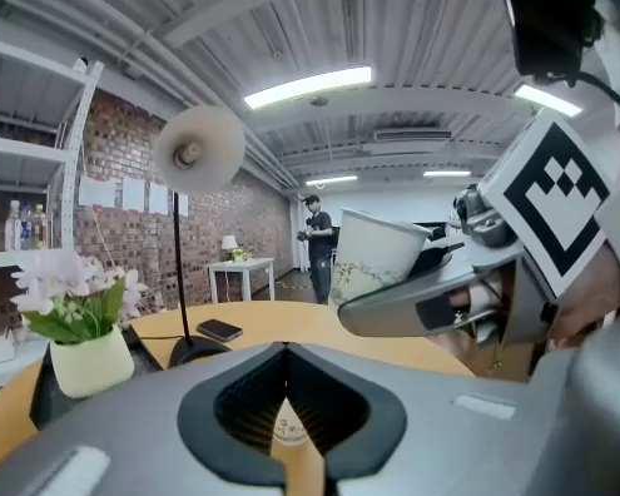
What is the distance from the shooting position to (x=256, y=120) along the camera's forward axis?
231.1 centimetres

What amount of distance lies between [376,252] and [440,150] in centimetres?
484.0

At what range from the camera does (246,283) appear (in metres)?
2.051

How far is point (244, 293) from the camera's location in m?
2.078

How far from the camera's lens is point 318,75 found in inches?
49.21

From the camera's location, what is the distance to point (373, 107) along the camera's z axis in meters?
2.094

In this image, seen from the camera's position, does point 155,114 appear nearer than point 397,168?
Yes

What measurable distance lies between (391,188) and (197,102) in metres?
4.672

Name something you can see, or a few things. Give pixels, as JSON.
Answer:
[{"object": "standing cup", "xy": [287, 428]}, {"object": "person", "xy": [321, 244]}]

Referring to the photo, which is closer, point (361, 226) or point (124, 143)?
point (361, 226)

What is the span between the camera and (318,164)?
3.898 metres

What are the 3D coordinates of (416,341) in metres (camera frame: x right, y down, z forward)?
(0.267, 0.226, 0.416)

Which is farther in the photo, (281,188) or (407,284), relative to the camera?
(281,188)

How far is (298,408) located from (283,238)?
4.999 metres

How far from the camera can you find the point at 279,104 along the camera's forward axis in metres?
2.198

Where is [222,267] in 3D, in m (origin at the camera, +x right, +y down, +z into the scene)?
(-1.012, 0.228, 2.022)

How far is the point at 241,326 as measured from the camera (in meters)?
0.529

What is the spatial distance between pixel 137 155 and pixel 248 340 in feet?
5.946
